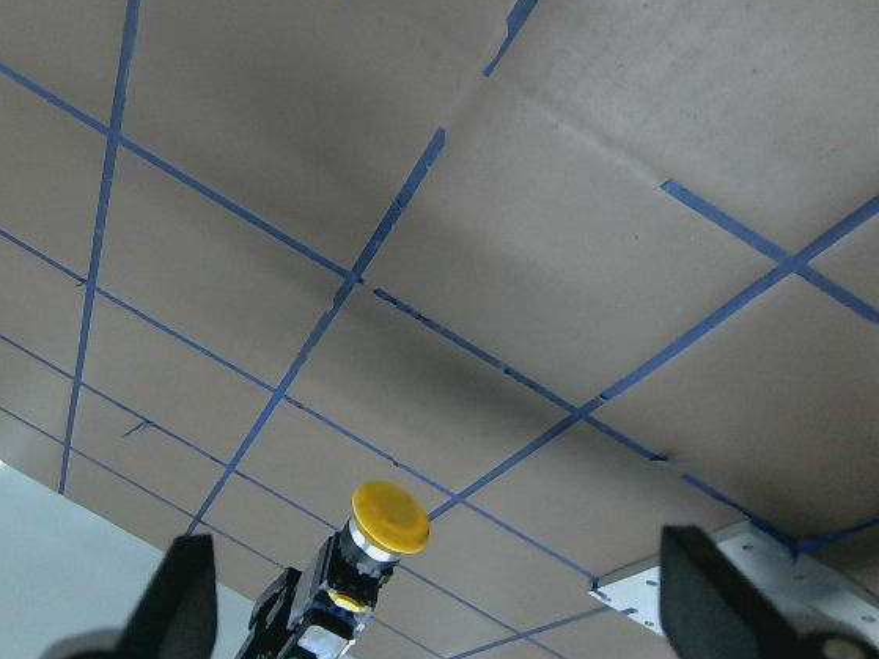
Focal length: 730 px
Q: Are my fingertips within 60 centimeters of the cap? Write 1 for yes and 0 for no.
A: 1
